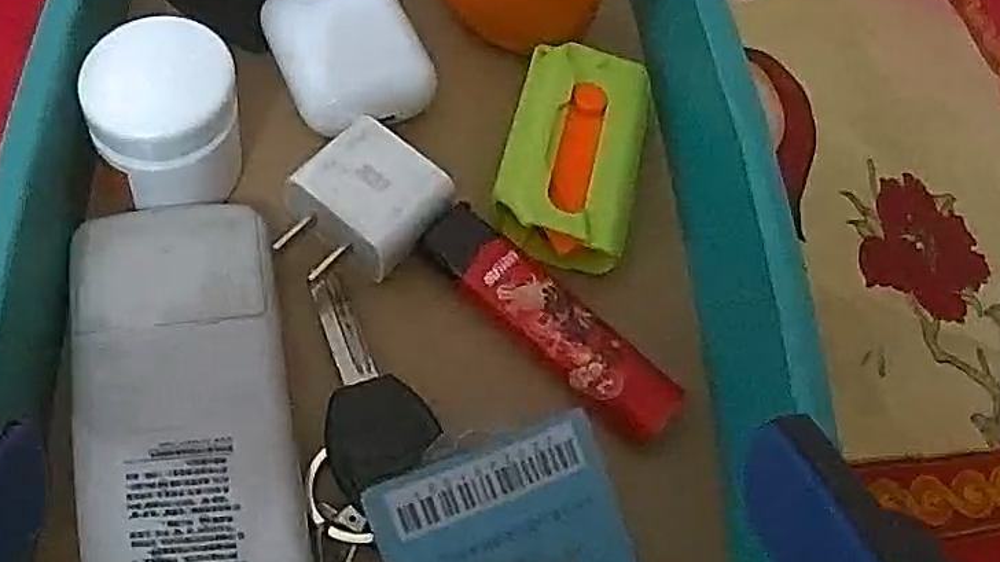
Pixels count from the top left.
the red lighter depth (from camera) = 213 mm
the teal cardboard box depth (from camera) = 206 mm
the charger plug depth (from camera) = 223 mm
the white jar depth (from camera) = 207 mm
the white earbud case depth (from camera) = 248 mm
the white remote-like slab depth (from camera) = 186 mm
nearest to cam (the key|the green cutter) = The key
